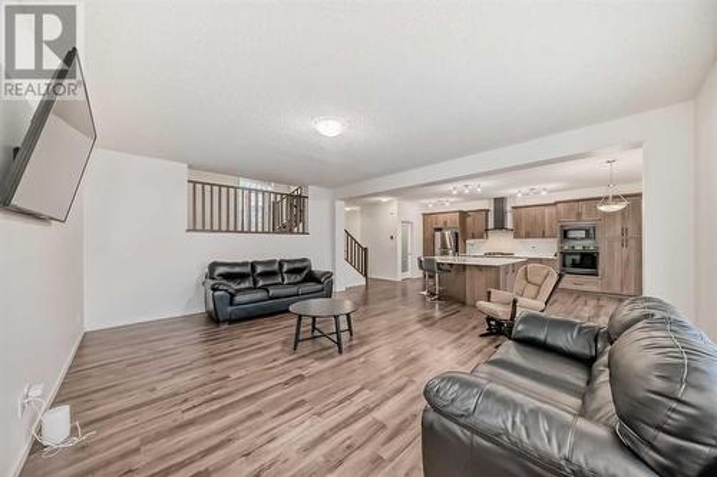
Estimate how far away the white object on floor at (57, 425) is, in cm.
178.9
